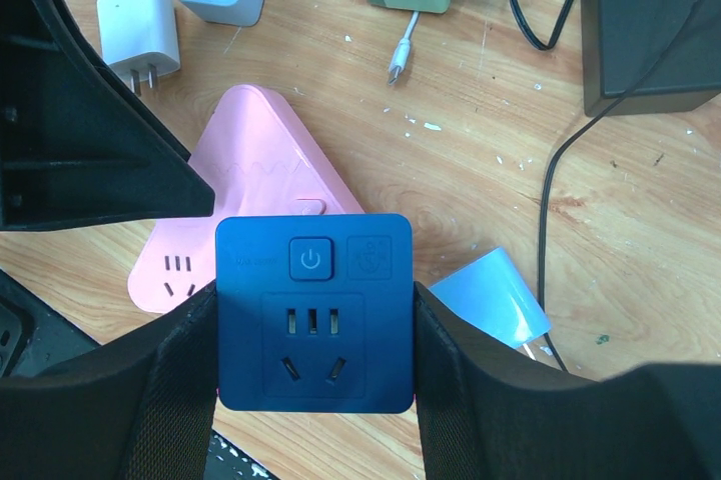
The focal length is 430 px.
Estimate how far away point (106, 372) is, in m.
0.074
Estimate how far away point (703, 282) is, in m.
0.192
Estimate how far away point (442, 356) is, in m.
0.097
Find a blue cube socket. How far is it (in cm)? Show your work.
Position in the image: (314, 284)
Edges: (314, 216), (314, 411)
Apparent size = 411 - 216 = 195 px
Real size ≈ 5.8 cm
Depth = focal length · real size / apparent size = 430 · 5.8 / 195 = 12.8 cm
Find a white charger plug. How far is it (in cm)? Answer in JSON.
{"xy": [141, 57], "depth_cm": 24.7}
